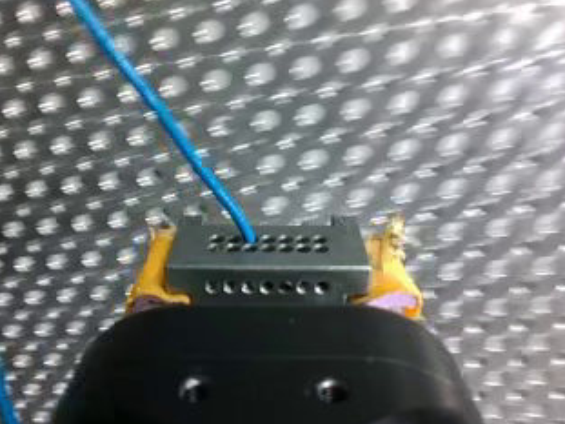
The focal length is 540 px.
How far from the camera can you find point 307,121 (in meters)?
0.240

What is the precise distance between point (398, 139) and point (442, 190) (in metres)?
0.030

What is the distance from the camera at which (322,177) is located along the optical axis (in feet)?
0.814

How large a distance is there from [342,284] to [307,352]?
3.7cm

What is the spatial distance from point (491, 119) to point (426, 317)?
0.098 metres

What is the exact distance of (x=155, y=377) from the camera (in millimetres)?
74

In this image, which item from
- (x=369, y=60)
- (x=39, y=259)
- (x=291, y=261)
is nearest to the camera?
(x=291, y=261)

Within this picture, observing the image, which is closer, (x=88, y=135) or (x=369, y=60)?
(x=369, y=60)

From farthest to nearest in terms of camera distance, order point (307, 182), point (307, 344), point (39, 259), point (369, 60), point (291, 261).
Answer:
point (39, 259) → point (307, 182) → point (369, 60) → point (291, 261) → point (307, 344)

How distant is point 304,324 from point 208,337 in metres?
0.015

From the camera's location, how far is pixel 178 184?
0.259 meters

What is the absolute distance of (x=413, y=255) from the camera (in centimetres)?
25.5

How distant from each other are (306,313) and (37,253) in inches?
9.44

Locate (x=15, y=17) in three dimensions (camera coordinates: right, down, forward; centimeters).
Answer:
(-11.9, -8.7, 24.2)

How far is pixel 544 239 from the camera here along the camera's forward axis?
0.801 feet

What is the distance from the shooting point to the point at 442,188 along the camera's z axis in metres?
0.242

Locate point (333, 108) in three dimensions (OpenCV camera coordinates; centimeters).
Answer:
(2.2, -4.5, 23.6)

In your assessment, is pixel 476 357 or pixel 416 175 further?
pixel 476 357

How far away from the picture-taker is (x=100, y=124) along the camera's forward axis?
0.833 ft

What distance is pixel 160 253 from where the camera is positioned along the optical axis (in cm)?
12.5

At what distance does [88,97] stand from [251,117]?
77 mm

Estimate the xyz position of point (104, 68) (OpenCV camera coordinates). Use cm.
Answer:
(-8.0, -6.5, 24.4)

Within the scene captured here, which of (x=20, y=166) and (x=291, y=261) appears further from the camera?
(x=20, y=166)
